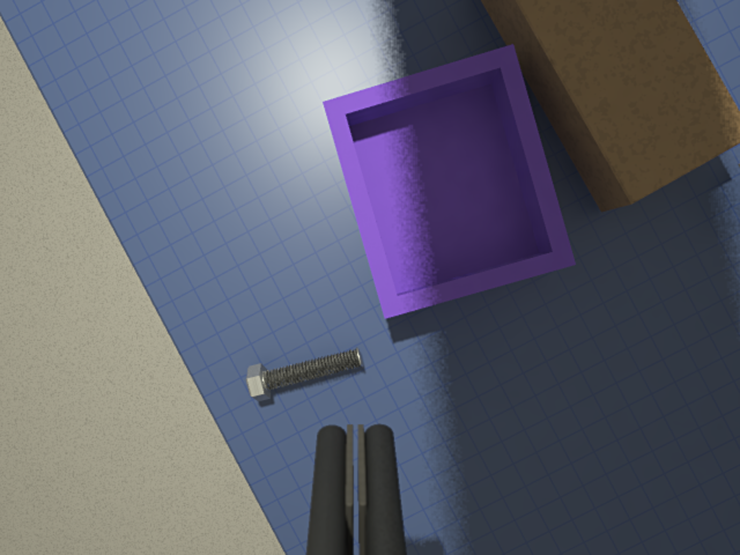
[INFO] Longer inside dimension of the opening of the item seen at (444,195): 84 mm
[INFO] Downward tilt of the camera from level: 88°
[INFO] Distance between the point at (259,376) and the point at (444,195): 124 mm
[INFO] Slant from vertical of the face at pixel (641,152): 90°
